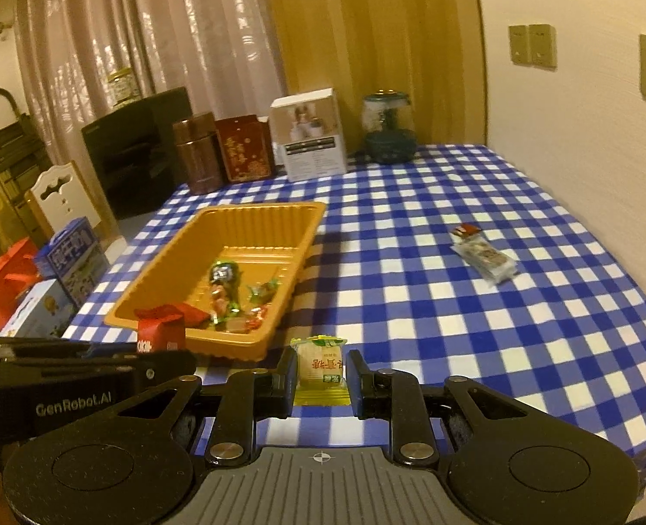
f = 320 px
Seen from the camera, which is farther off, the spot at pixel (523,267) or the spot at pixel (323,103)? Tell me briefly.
That's the spot at pixel (323,103).
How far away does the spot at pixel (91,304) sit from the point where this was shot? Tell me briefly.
45.2 cm, roughly.
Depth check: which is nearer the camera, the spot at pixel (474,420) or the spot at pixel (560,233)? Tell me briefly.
Should be the spot at pixel (474,420).
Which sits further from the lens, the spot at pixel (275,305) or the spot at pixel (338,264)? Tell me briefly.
The spot at pixel (338,264) is more distant.
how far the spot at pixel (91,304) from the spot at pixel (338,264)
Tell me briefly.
That's roughly 42.4 cm.
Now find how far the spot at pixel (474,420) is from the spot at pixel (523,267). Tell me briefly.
38.2 cm
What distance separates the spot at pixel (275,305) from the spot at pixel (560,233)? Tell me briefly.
It's about 44.7 cm.
